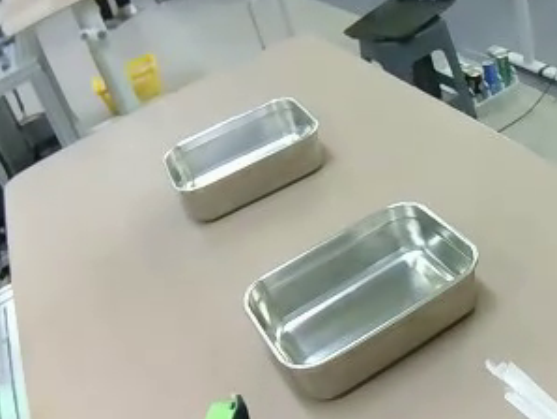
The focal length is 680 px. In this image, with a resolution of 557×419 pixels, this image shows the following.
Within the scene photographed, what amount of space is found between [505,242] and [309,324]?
7.79 inches

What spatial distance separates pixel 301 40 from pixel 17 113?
2.180 m

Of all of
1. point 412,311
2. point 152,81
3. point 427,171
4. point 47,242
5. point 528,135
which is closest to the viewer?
point 412,311

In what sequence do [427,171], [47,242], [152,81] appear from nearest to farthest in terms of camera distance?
[427,171] < [47,242] < [152,81]

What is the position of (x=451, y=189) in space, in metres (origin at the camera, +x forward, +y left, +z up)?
(0.696, -0.181, 0.021)

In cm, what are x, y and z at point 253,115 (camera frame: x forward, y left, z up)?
(87.4, 3.4, 12.1)

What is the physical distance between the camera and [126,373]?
639 millimetres

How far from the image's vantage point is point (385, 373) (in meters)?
0.536

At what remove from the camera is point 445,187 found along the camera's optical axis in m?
0.703

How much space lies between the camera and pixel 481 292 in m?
0.568

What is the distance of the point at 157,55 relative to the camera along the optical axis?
13.079ft

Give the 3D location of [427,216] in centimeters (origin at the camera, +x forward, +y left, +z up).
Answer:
(59.5, -13.2, -0.6)

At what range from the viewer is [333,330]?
23.37 inches

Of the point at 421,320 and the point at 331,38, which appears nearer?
the point at 421,320

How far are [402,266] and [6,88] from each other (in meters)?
1.858

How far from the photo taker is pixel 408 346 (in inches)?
20.91

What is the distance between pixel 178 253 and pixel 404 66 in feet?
5.667

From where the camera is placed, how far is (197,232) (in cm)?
78.9

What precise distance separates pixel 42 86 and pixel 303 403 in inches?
75.22

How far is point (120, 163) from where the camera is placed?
100.0 centimetres

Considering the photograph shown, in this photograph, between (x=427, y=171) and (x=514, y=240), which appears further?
(x=427, y=171)

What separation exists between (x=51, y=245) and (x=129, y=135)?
260mm
